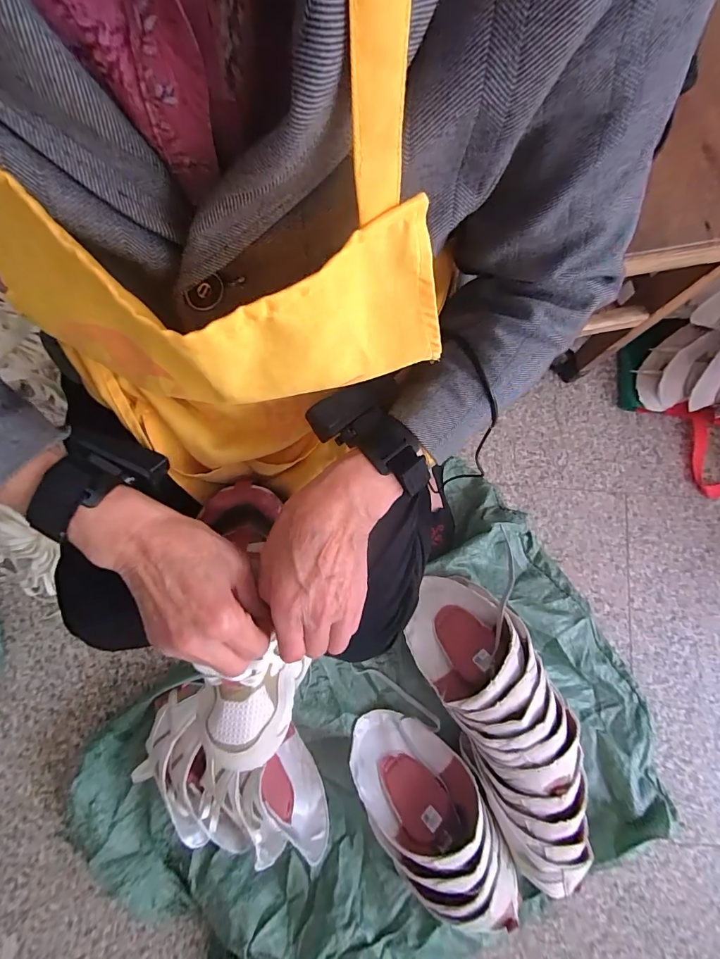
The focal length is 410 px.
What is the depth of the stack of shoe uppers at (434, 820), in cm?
61.9
